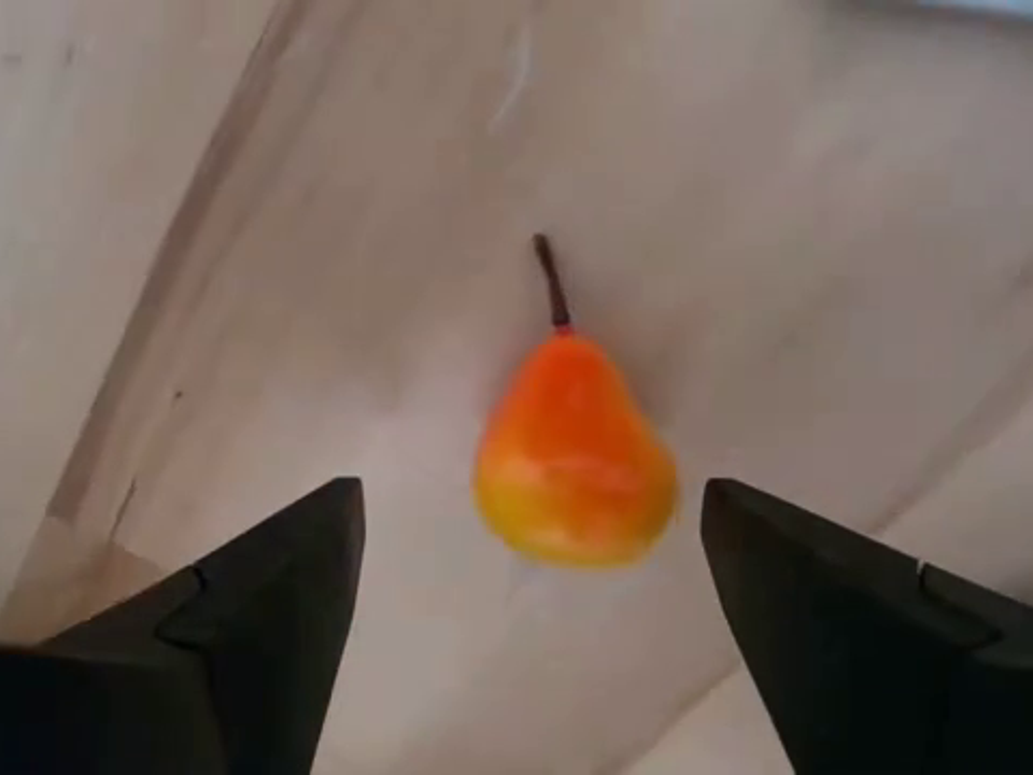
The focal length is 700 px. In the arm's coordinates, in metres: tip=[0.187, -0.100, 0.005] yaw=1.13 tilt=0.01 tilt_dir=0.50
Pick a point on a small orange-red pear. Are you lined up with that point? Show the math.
Small orange-red pear: at (577, 487)
Spot straight below the gripper: (539, 515)
Offset right in the image ≈ 0.004 m
Offset up in the image ≈ 0.011 m
Image right, in the arm's axes = (cos(yaw), sin(yaw)) = (cos(1.13), sin(1.13)) = (0.427, 0.904)
Image up, in the arm's axes = (-sin(yaw), cos(yaw)) = (-0.904, 0.427)
Move = offset right × image right + offset up × image up = 0.004 × (0.427, 0.904) + 0.011 × (-0.904, 0.427) = (-0.008, 0.008) m
Goal = tip + move = (0.187, -0.100) + (-0.008, 0.008) = (0.179, -0.092) m
Length of the move = √((-0.008)² + 0.008²) = 0.011 m
Lined up (within 0.02 m)? 0.011 < 0.02, so yes
